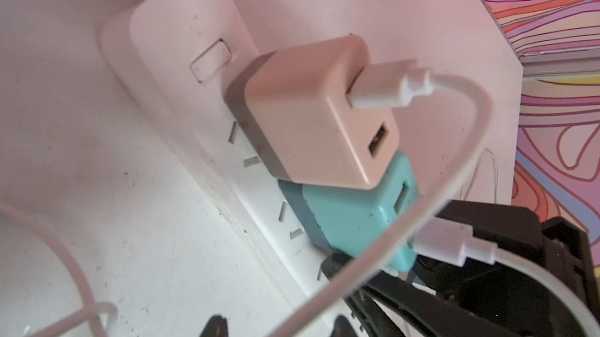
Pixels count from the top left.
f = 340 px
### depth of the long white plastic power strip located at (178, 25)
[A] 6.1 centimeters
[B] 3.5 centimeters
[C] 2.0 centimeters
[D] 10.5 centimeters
[D]

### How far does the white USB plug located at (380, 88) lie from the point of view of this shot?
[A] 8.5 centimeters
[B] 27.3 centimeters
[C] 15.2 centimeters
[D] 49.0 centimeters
[A]

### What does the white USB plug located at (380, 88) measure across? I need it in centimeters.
1.1 centimeters.

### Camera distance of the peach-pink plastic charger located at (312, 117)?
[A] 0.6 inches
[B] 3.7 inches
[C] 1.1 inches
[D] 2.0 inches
[B]

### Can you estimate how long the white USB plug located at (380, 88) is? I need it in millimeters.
20 millimeters.

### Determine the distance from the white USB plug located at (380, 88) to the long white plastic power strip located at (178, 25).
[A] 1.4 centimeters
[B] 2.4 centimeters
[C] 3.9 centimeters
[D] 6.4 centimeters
[D]

